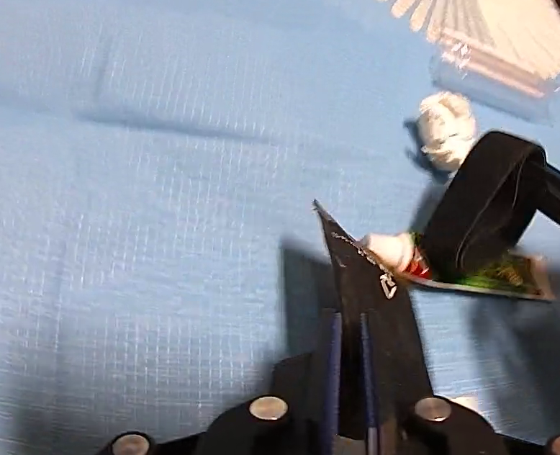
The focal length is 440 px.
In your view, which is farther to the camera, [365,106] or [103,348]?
[365,106]

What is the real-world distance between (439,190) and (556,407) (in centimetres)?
13.4

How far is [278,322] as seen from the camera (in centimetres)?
17.0

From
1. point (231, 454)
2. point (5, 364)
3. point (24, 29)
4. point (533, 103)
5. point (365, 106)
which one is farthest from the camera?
point (533, 103)

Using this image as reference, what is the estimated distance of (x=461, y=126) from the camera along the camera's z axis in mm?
215

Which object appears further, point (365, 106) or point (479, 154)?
point (365, 106)

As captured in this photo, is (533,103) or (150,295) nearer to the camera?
(150,295)

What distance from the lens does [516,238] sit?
0.186 meters

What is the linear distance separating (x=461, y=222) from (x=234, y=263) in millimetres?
94

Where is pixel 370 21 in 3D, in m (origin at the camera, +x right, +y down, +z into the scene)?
(0.055, -0.134, 0.261)

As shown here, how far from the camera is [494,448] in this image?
63 millimetres

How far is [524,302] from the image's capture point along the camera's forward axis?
205 mm

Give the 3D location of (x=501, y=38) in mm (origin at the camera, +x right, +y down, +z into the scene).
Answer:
(177, -156, 306)

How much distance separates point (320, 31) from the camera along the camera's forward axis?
241 mm

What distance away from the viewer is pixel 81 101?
177 millimetres

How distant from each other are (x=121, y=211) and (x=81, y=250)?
0.074 feet

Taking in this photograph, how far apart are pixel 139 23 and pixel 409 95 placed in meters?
0.157

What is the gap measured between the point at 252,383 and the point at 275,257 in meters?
0.051

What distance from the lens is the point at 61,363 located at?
0.460 ft

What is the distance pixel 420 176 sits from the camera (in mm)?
218

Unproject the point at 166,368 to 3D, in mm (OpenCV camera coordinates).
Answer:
(-42, 50, 152)

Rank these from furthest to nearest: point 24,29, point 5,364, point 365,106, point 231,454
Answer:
point 365,106 → point 24,29 → point 5,364 → point 231,454
